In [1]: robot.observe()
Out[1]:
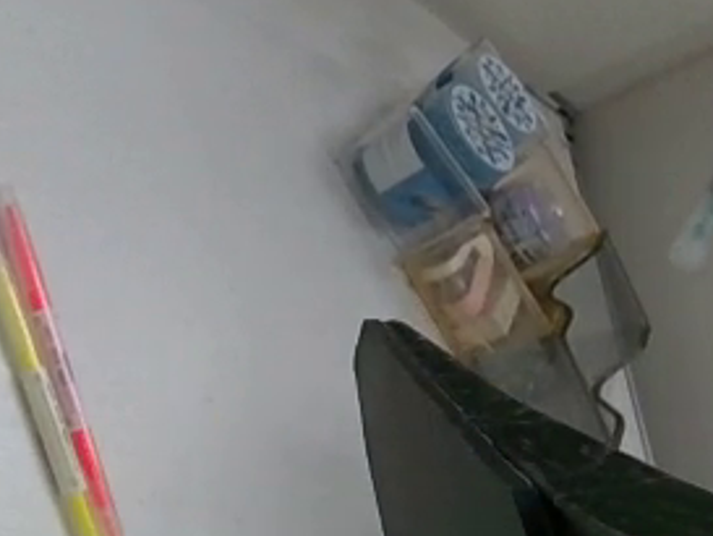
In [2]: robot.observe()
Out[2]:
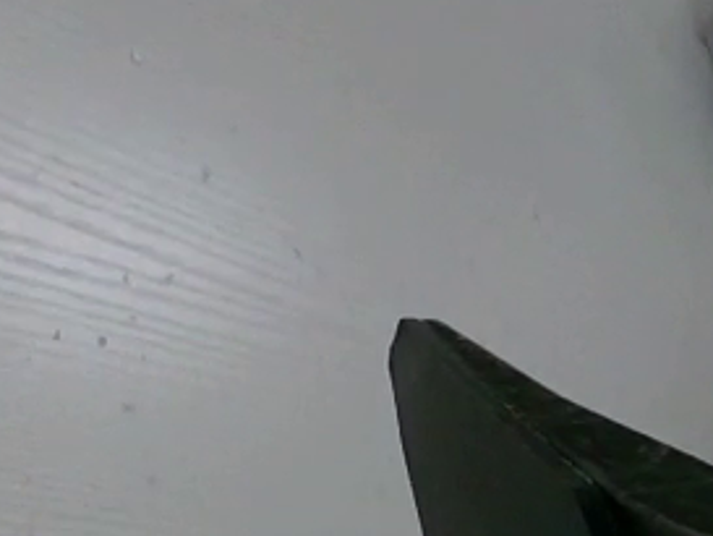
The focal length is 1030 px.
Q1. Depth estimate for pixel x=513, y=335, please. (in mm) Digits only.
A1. 379

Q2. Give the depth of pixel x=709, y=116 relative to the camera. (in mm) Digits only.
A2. 483

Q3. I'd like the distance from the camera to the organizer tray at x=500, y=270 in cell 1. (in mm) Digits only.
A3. 611

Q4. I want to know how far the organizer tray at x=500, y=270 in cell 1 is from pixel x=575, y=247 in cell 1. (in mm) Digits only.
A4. 120

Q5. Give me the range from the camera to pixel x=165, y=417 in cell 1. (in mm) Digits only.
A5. 424

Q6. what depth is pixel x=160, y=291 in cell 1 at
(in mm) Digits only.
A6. 447

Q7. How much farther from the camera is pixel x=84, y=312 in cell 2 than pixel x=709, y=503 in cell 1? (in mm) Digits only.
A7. 182

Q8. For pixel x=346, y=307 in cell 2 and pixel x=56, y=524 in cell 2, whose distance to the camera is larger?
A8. pixel x=346, y=307 in cell 2

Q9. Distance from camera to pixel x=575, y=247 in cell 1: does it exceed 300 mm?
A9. Yep.

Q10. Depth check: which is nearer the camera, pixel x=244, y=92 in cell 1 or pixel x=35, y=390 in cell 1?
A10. pixel x=35, y=390 in cell 1

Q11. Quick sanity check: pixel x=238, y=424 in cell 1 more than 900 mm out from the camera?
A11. Nope.

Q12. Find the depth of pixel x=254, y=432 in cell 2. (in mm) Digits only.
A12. 301

